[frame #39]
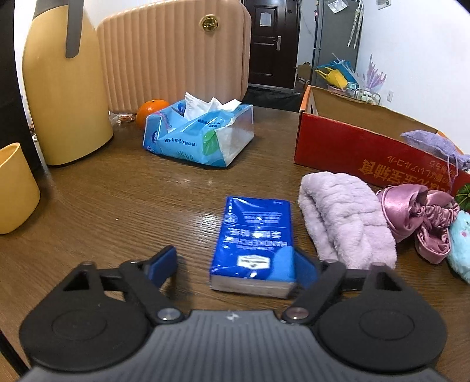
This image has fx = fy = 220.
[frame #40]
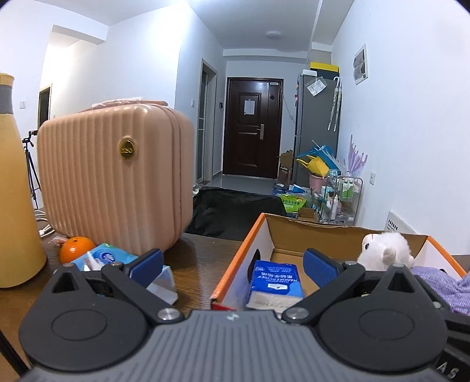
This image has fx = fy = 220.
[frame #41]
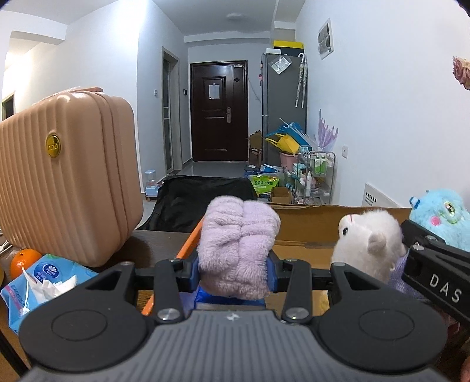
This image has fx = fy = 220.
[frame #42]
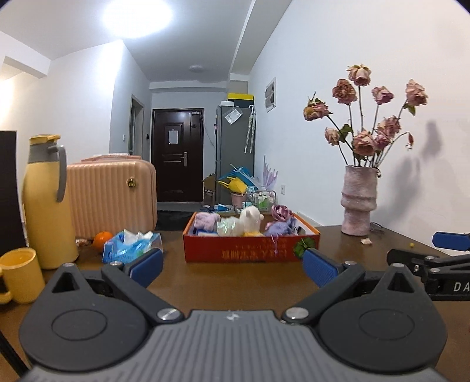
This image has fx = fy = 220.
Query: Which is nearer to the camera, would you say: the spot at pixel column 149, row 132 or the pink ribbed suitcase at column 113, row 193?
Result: pink ribbed suitcase at column 113, row 193
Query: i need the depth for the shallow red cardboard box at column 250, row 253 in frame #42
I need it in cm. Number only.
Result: 49.8
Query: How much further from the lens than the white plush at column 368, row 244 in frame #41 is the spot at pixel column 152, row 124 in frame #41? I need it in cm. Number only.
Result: 250.5
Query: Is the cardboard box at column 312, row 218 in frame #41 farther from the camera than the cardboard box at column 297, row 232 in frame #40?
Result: No
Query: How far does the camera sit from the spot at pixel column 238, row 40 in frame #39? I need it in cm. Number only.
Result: 28.8
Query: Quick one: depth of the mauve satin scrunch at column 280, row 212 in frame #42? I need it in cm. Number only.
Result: 67.3
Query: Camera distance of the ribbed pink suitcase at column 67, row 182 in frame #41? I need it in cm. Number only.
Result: 19.4
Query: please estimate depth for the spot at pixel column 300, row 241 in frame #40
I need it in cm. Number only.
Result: 35.9
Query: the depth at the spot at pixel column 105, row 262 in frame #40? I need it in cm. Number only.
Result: 23.8
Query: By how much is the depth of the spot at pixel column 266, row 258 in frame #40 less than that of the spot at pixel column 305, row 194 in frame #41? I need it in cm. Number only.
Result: 147.5
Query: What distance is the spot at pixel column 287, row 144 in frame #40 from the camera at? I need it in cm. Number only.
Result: 428.4
